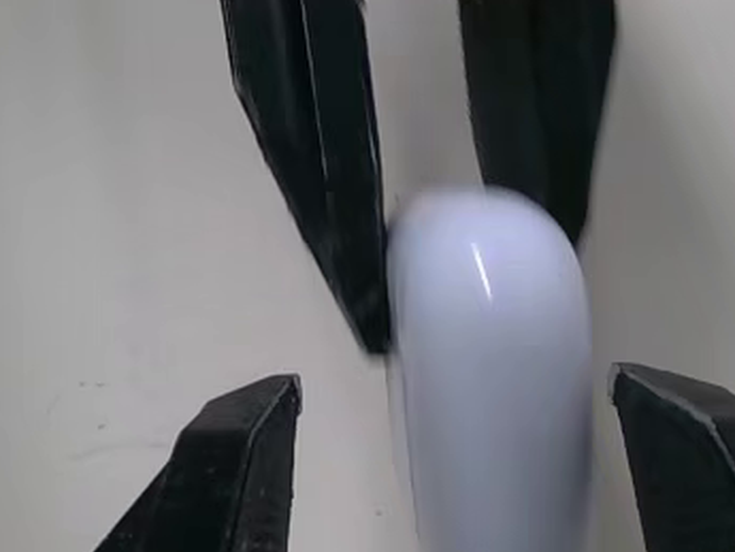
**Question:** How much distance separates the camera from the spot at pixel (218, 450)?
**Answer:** 7.6 centimetres.

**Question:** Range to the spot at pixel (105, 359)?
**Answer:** 20.1 centimetres.

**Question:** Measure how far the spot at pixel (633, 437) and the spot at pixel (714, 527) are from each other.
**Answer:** 2.1 centimetres.

